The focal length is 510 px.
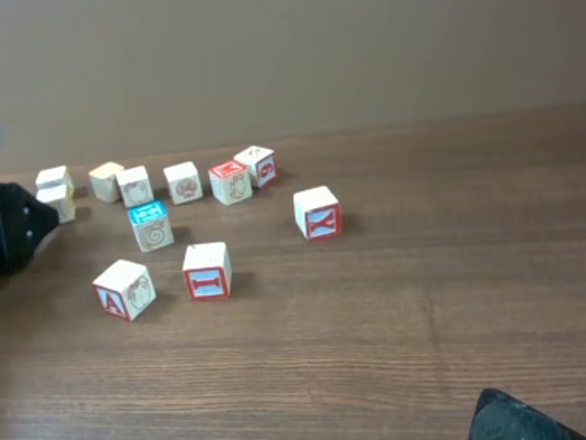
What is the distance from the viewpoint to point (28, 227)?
16.30 inches

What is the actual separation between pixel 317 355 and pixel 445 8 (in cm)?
39.0

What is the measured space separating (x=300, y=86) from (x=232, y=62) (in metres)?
0.080

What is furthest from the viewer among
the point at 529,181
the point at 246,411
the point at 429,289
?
the point at 529,181

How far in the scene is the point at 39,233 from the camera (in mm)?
426

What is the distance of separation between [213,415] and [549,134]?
1.409 feet

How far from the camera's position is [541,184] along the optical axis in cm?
45.2

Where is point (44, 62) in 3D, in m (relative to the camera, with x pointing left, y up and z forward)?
(0.284, 0.180, 0.546)

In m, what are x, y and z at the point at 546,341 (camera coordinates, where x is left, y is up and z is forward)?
(-0.144, -0.070, 0.308)

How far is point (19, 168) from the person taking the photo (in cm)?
61.5

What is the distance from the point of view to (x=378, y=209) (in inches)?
17.58

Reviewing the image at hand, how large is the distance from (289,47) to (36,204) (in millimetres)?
307

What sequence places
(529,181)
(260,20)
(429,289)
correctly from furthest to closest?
(260,20)
(529,181)
(429,289)

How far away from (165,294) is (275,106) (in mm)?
288

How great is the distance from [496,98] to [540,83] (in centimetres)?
4.4

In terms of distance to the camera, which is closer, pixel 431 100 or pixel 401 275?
pixel 401 275

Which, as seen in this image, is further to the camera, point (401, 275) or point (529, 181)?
point (529, 181)

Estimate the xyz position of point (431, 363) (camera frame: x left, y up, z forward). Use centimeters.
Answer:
(-7.9, -8.3, 30.2)

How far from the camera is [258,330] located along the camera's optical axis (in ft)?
1.102

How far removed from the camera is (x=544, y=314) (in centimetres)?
32.6

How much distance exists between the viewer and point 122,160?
0.605 m

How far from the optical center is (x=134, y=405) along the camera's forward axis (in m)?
0.291
